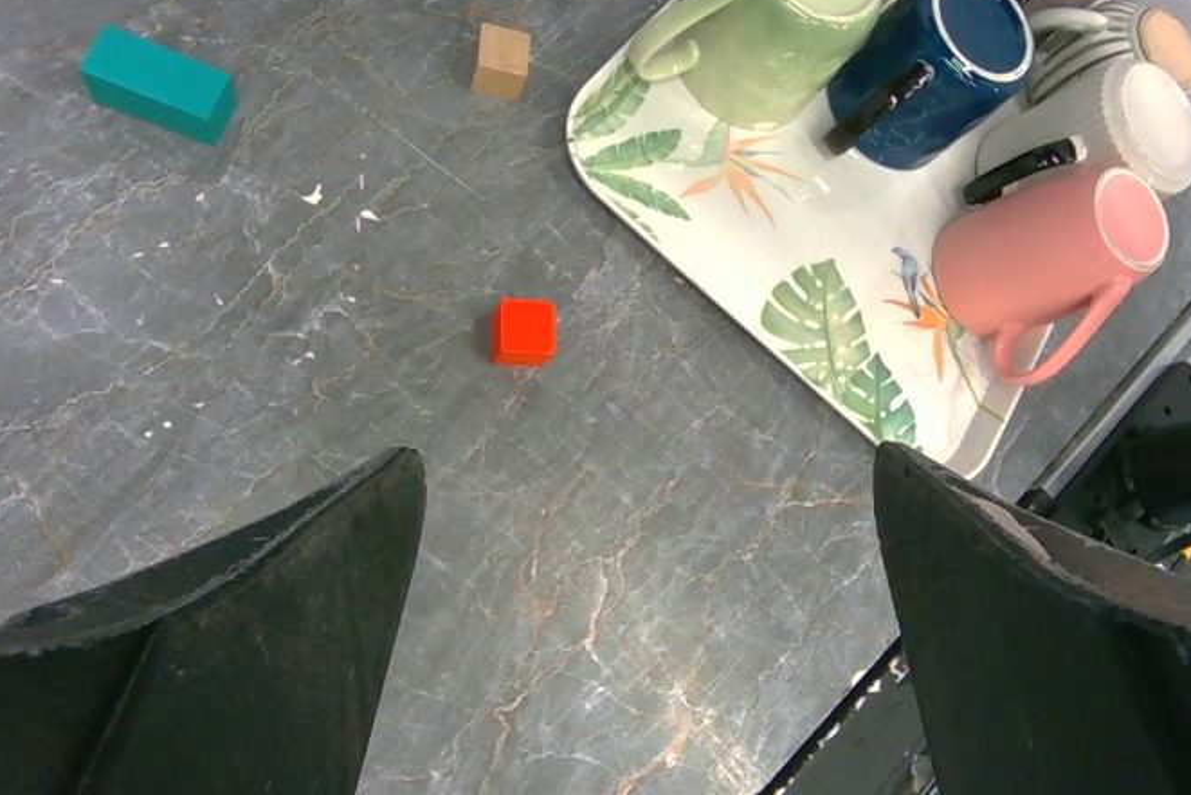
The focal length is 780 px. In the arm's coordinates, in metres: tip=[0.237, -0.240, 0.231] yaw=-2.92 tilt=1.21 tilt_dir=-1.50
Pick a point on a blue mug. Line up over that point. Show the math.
Blue mug: at (937, 69)
Going straight down, the gripper lands at: (473, 544)
Error right in the picture ≈ 0.214 m
Error up in the picture ≈ 0.242 m
Picture right, in the arm's axes = (cos(yaw), sin(yaw)) = (cos(-2.92), sin(-2.92)) = (-0.976, -0.220)
Picture up, in the arm's axes = (-sin(yaw), cos(yaw)) = (0.220, -0.976)
Move = error right × picture right + error up × picture up = 0.214 × (-0.976, -0.220) + 0.242 × (0.220, -0.976) = (-0.156, -0.283) m
Goal = tip + move = (0.237, -0.240) + (-0.156, -0.283) = (0.081, -0.523) m
Length of the move = √((-0.156)² + (-0.283)²) = 0.323 m
Lined up before the move (within 0.02 m)? 0.323 ≥ 0.02, so no
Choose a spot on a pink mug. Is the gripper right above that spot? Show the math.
Pink mug: at (1044, 255)
Going straight down, the gripper lands at: (473, 544)
Error right in the picture ≈ 0.282 m
Error up in the picture ≈ 0.150 m
Picture right, in the arm's axes = (cos(yaw), sin(yaw)) = (cos(-2.92), sin(-2.92)) = (-0.976, -0.220)
Picture up, in the arm's axes = (-sin(yaw), cos(yaw)) = (0.220, -0.976)
Move = error right × picture right + error up × picture up = 0.282 × (-0.976, -0.220) + 0.150 × (0.220, -0.976) = (-0.242, -0.208) m
Goal = tip + move = (0.237, -0.240) + (-0.242, -0.208) = (-0.005, -0.448) m
Length of the move = √((-0.242)² + (-0.208)²) = 0.319 m
Lined up (within 0.02 m)? 0.319 ≥ 0.02, so no
